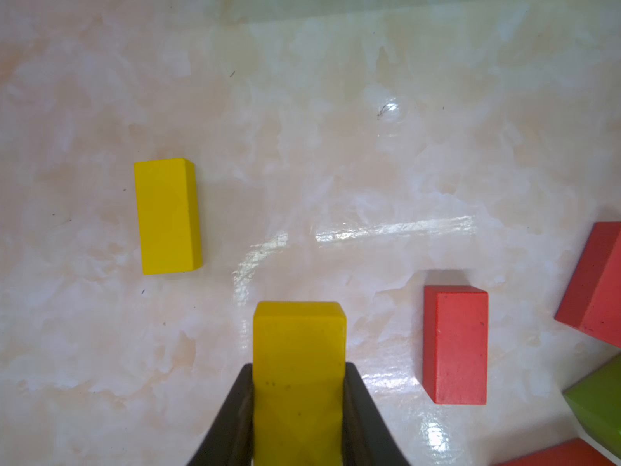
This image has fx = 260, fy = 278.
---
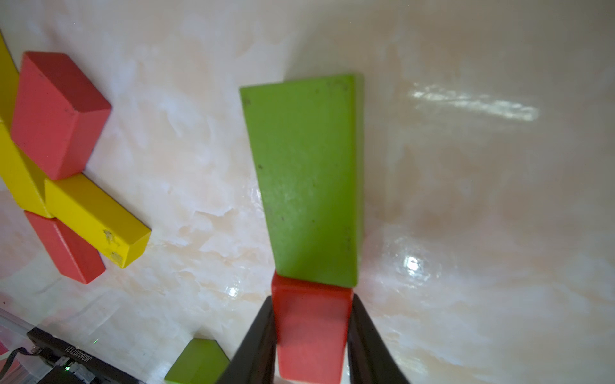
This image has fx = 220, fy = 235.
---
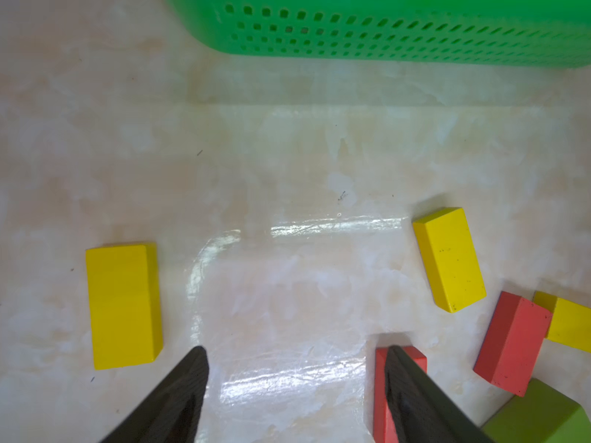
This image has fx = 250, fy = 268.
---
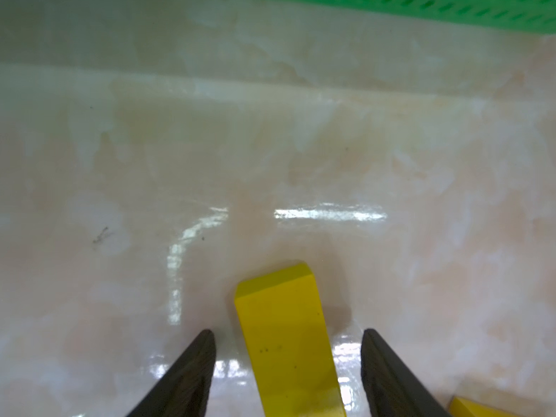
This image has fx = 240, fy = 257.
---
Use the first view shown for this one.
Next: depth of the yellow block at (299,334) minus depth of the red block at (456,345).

-6.8 centimetres.

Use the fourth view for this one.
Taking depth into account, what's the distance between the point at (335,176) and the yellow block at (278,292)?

4.9 centimetres.

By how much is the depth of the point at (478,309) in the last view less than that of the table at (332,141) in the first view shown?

4.9 centimetres.

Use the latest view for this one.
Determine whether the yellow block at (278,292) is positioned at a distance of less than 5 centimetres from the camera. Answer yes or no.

No.

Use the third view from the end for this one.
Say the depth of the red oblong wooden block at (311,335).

8.6 centimetres.

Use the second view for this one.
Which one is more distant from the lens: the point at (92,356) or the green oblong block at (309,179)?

The point at (92,356).

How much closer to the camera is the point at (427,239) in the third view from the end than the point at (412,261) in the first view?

7.0 centimetres.

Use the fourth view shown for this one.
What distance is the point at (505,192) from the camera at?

10.8 centimetres.

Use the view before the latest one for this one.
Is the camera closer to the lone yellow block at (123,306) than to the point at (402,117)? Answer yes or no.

Yes.

